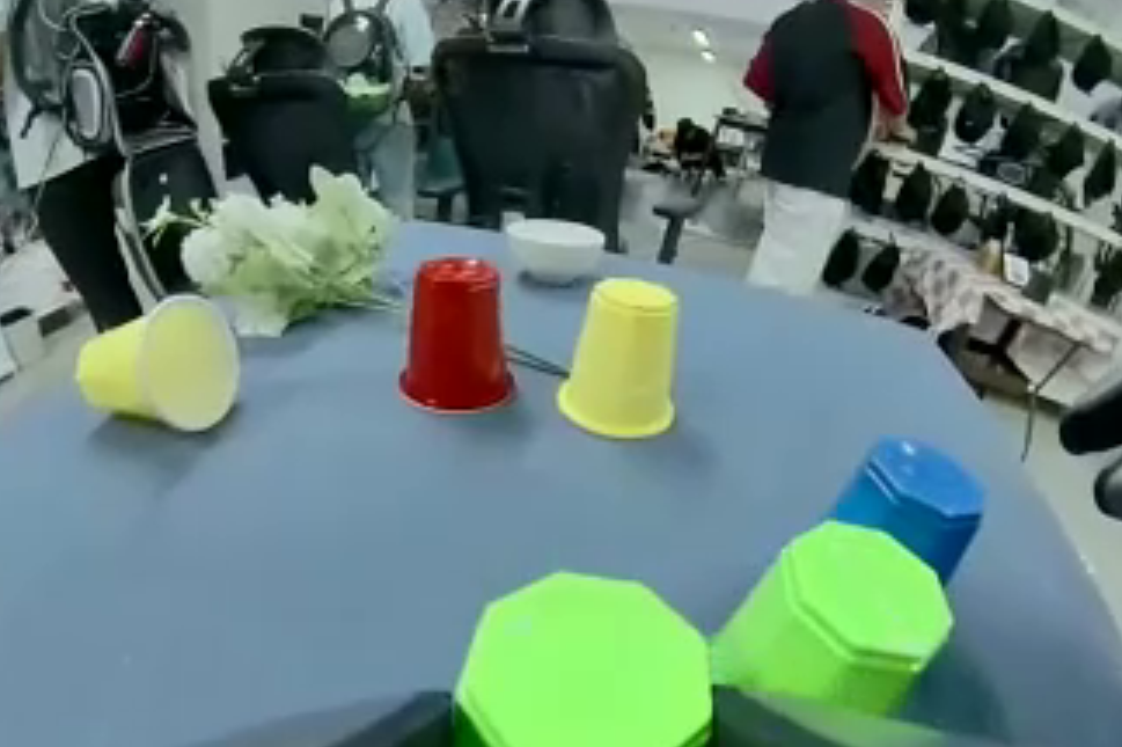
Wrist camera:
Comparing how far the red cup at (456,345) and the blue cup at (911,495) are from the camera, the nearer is the blue cup.
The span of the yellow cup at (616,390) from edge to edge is 5.6 cm.
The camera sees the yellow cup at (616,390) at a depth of 29.9 cm.
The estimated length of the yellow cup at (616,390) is 9.0 cm.
